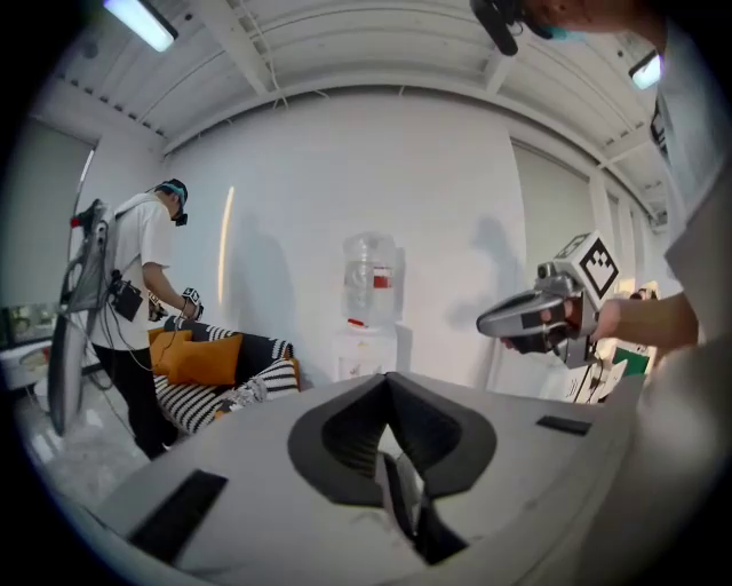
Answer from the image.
**Question:** The surface at 244,183 — depth?
**Answer:** about 104.7 cm

**Question:** Depth estimate for the surface at 329,165, please.
**Answer:** about 101.9 cm

**Question:** depth from camera for the surface at 493,175
**Answer:** about 98.2 cm

